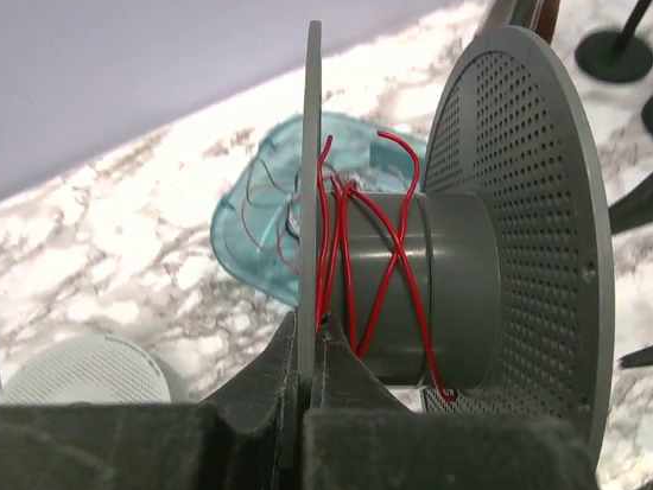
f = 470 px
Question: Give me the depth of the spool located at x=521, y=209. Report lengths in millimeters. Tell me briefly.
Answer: Roughly 144 mm.

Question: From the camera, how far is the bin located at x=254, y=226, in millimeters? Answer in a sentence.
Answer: It's roughly 595 mm from the lens.

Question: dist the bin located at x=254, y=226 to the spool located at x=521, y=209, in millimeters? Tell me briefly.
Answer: Approximately 475 mm.

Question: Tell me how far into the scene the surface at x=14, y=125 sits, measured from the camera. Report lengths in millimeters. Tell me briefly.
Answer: About 626 mm.

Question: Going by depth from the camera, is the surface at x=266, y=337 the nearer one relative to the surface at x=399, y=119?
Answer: Yep.

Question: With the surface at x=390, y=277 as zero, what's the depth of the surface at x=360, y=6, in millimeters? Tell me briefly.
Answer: 572 mm more distance.

